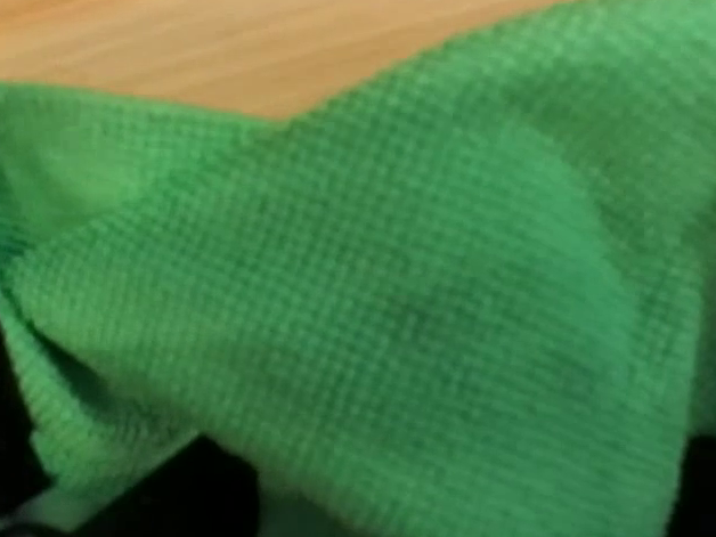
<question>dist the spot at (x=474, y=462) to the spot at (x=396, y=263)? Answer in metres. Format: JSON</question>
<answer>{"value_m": 0.033}</answer>
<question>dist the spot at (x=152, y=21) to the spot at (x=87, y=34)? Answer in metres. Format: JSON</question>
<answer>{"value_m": 0.012}</answer>
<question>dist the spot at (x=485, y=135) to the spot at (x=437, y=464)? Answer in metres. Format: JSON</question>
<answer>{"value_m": 0.049}</answer>
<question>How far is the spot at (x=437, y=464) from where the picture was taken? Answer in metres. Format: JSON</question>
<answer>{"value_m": 0.126}</answer>
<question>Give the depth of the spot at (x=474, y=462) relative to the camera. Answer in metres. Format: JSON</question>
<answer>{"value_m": 0.126}</answer>
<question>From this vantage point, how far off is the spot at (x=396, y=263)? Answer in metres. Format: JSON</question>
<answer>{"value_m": 0.117}</answer>
